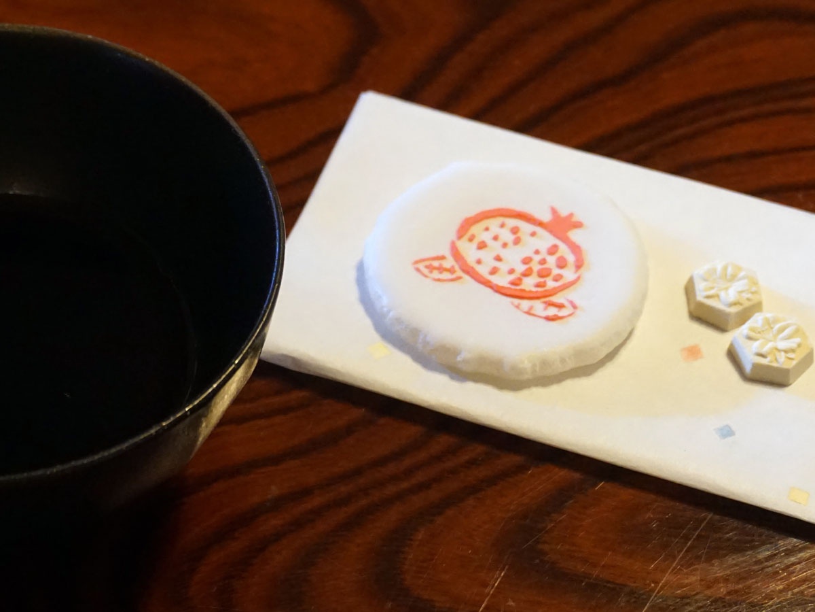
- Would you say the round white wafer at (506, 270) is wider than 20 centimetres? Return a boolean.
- false
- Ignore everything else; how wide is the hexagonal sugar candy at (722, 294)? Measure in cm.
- 1.9 centimetres
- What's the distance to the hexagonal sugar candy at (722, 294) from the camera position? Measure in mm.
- 300 millimetres
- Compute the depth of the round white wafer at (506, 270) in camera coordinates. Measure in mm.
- 306 millimetres
